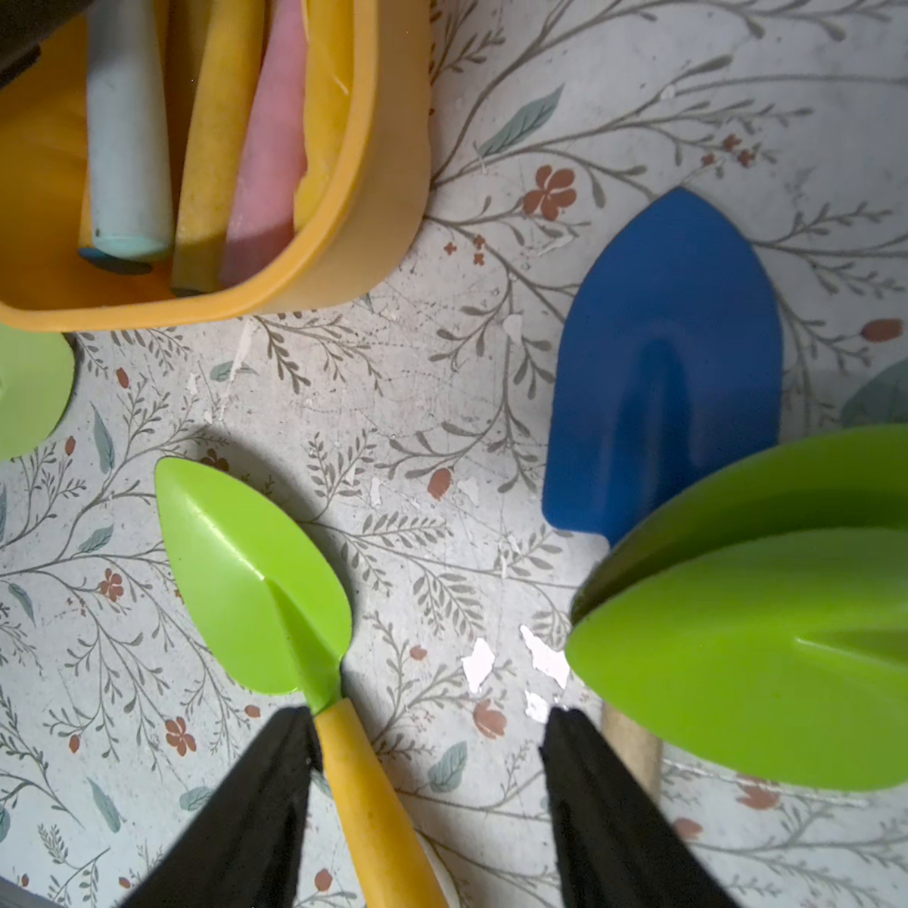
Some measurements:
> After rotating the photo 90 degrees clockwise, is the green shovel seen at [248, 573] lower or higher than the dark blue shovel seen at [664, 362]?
Higher
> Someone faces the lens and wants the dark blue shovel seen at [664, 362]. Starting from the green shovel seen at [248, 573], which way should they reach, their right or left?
Left
